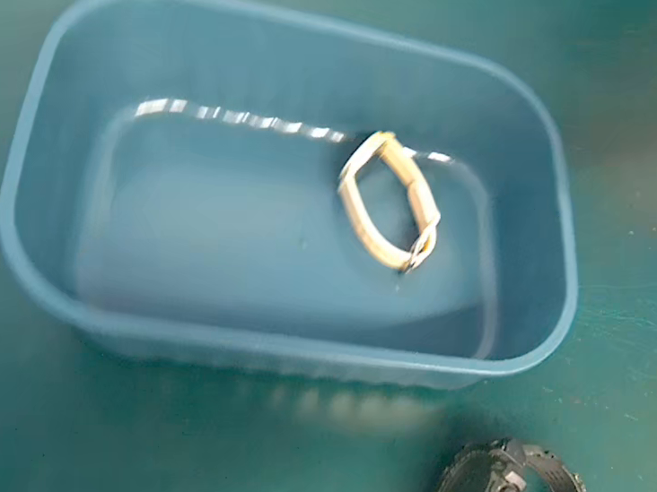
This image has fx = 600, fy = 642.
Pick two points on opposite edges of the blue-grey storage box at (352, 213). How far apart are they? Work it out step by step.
True size ≈ 23.8 cm
Edges: (13, 140), (574, 262)
Apparent size = √((574 − 13)² + (262 − 140)²) = 574 px
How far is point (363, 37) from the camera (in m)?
0.29
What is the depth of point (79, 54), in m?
0.26
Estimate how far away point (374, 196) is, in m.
0.34
